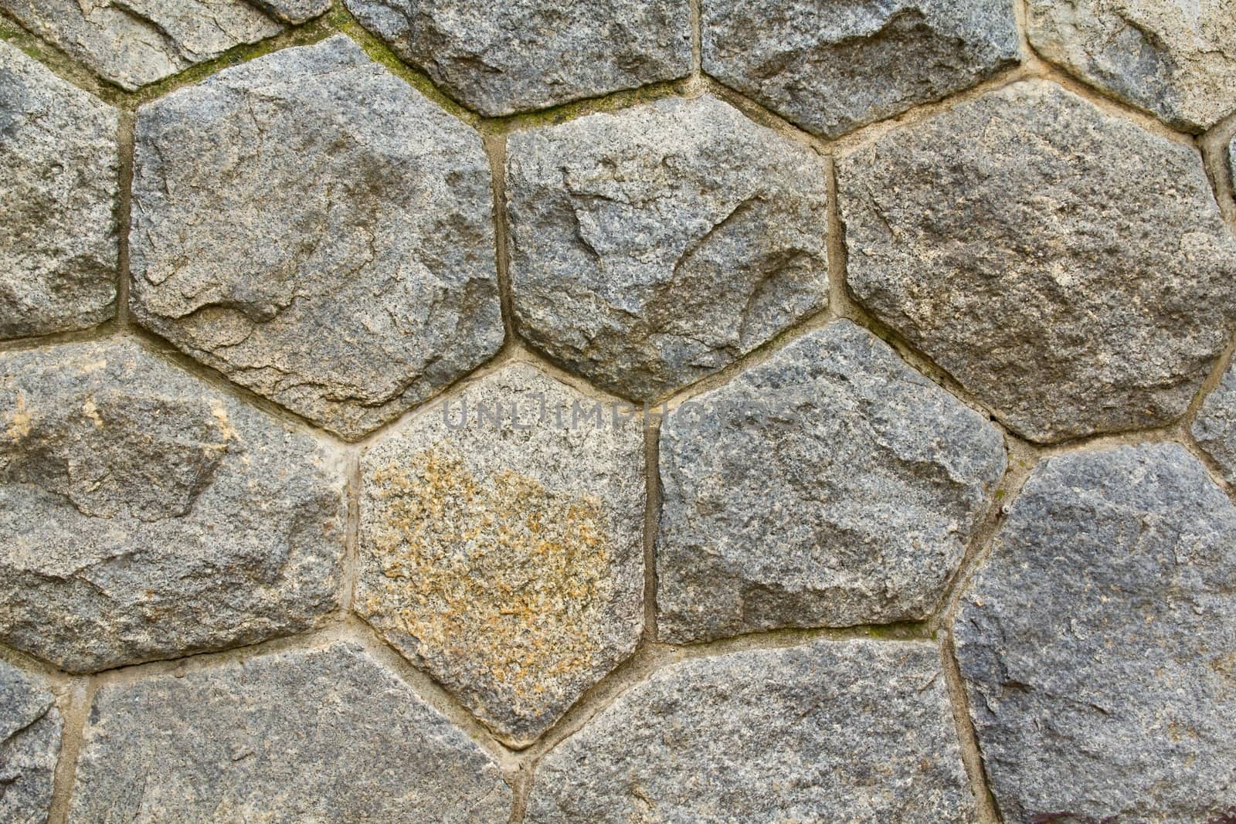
Determine whether the gray stone block located at (x=317, y=235) is narrower than 22 centimetres.
nope
What's the camera's distance to the gray stone block located at (x=317, y=235)? (in centimetres) Don't use digits.
one hundred twenty-five centimetres
